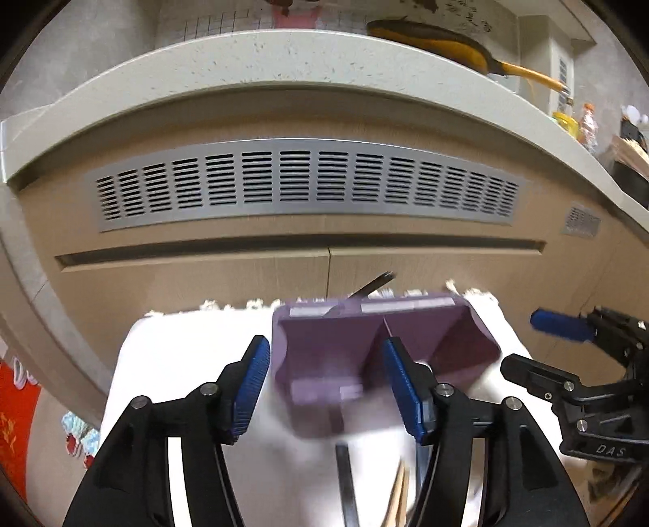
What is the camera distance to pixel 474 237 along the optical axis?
327 millimetres

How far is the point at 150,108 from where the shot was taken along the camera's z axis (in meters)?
0.156

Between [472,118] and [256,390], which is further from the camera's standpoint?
[472,118]

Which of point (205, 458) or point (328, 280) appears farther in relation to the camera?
point (328, 280)

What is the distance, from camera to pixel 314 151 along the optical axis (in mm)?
221

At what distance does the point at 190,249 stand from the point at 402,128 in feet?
0.916

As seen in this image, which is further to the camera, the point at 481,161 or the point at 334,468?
the point at 481,161

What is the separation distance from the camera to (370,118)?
208mm

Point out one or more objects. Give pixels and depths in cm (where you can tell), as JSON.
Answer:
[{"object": "purple organizer", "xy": [377, 357]}, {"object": "vent", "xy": [308, 182], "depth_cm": 24.1}]

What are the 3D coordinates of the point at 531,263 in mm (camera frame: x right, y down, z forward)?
(414, -22, 373)

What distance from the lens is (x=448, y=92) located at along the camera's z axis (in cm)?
17.3

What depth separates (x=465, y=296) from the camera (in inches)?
14.71

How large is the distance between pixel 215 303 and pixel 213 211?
5.25 inches

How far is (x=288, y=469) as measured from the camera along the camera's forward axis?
17.7 centimetres

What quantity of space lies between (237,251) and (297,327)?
140mm

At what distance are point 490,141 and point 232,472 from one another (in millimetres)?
460

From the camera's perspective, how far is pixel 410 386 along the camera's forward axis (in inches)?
3.14

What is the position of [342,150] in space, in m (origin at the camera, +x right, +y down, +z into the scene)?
(0.017, -0.122, 0.224)
